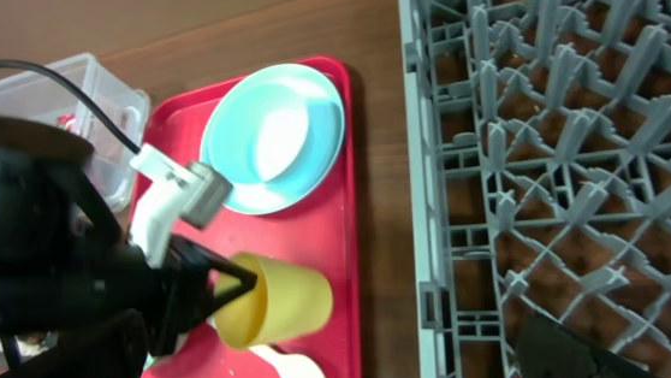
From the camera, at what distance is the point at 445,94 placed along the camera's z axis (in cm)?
38.3

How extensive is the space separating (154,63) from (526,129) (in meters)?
0.532

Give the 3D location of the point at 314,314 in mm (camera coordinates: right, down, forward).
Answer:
(-18, 106, 329)

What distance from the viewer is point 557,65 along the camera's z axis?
282 millimetres

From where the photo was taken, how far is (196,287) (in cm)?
26.1

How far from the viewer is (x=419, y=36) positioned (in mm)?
338

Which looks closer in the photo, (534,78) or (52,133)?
(52,133)

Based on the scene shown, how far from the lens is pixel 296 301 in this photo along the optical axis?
0.308 metres

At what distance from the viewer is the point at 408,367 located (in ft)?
1.091

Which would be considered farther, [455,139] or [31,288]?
[455,139]

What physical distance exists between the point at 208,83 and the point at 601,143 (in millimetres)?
461

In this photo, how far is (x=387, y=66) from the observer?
17.09 inches

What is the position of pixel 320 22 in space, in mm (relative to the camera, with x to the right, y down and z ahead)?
(-19, -211, 493)

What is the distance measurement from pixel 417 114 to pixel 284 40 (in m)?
0.287

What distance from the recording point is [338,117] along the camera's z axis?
0.416 m

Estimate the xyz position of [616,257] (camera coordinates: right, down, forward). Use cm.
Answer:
(21.2, 5.1, 29.4)

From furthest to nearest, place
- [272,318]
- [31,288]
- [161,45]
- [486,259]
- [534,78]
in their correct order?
[161,45] → [534,78] → [486,259] → [272,318] → [31,288]

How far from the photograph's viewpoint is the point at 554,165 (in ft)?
1.064

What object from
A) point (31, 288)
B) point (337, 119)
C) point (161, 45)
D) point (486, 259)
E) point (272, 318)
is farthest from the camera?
point (161, 45)

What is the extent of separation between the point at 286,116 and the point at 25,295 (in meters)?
0.307

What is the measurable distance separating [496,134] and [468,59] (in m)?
0.134

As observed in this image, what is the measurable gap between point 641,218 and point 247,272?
30.3 cm

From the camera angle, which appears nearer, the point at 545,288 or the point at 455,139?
the point at 545,288
